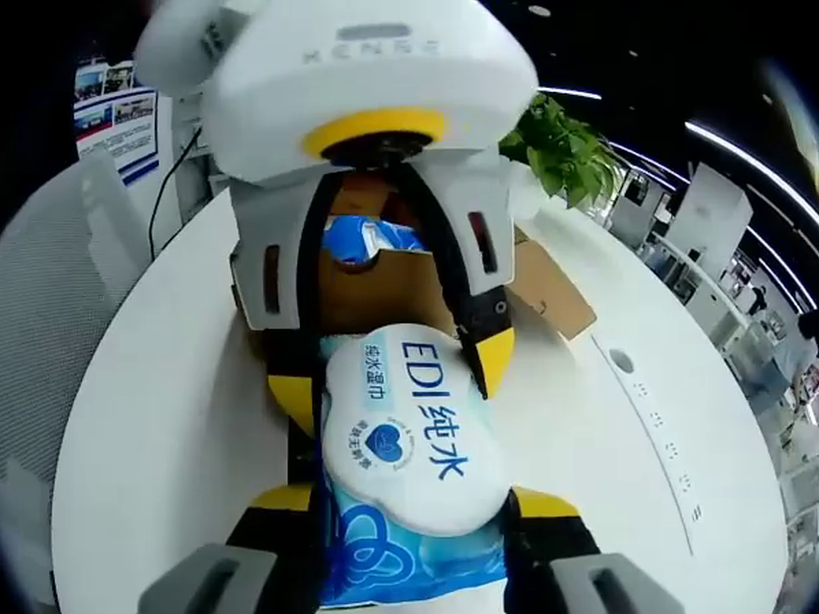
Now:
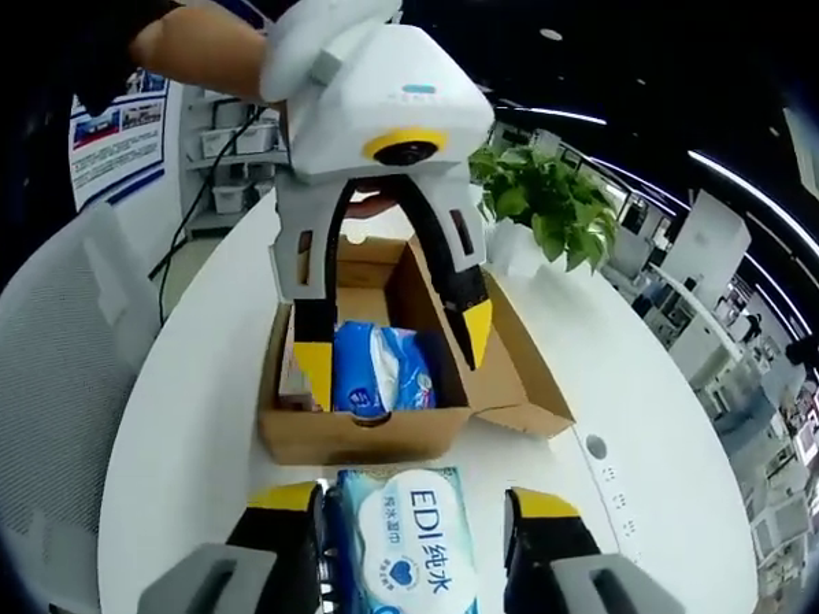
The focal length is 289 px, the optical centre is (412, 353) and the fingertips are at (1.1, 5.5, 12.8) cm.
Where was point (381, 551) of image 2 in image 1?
[355, 409]
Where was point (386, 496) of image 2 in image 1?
[369, 345]
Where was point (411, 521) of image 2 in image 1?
[402, 374]
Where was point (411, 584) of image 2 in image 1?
[401, 461]
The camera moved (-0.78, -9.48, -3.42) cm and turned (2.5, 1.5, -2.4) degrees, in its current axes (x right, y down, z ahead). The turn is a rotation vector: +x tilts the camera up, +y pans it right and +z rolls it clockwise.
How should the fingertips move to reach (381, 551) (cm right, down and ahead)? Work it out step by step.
In image 1: (355, 409)
Lens distortion: too large to triangulate
Depth ≈ 14.6 cm
Right of the camera ≈ -1.9 cm
Down from the camera ≈ 12.1 cm
Offset = (right, down, depth) − fingertips = (-1.9, 12.1, 14.6) − (1.1, 5.5, 12.8) = (-3.0, 6.6, 1.8) cm
Would closing now pinch that exact spot? no
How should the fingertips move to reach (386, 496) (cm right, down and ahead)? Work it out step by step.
In image 1: (369, 345)
Lens distortion: too large to triangulate
Depth ≈ 17.6 cm
Right of the camera ≈ -1.7 cm
Down from the camera ≈ 9.6 cm
Offset = (right, down, depth) − fingertips = (-1.7, 9.6, 17.6) − (1.1, 5.5, 12.8) = (-2.8, 4.1, 4.8) cm
Would closing now pinch that exact spot? no
